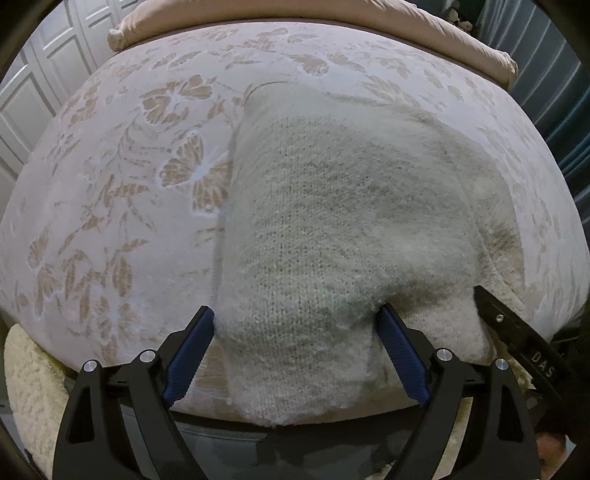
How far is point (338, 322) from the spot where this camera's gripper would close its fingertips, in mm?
37

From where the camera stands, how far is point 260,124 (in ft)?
0.480

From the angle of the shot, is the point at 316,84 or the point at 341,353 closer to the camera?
the point at 341,353

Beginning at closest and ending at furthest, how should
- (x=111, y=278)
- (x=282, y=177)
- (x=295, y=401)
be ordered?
(x=295, y=401) < (x=282, y=177) < (x=111, y=278)

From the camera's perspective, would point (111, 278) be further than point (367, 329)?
Yes

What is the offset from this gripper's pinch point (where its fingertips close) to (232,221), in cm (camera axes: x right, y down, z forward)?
(-3.8, -5.0, 0.0)

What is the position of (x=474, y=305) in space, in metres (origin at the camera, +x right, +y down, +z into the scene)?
(0.125, 0.041, 0.123)

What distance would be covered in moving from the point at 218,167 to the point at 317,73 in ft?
0.774

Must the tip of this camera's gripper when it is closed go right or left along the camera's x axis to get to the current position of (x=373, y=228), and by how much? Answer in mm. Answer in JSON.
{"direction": "right", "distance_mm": 40}

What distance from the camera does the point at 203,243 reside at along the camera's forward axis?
17.2 cm

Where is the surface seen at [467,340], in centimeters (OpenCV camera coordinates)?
(11.3, 6.1, 11.1)

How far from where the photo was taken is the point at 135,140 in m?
0.212

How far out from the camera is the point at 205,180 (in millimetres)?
193

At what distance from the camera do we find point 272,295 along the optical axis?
98mm

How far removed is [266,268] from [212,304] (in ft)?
0.257

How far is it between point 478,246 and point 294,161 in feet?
0.494

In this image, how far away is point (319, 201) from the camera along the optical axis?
0.115 m

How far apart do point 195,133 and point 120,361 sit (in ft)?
0.792

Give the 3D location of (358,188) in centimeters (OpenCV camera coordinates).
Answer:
(3.4, -3.2, 12.0)

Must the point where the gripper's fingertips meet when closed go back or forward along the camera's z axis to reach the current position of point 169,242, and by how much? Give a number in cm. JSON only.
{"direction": "forward", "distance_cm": 3.9}

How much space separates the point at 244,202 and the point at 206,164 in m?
0.109

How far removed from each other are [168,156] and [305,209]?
18.4 cm

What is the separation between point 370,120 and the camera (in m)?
0.149

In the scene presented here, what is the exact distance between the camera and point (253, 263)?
10.7 centimetres

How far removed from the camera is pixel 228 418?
5.21 inches

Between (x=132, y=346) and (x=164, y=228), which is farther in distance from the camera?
(x=164, y=228)

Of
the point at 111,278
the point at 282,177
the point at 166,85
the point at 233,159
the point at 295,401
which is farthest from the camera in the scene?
the point at 166,85
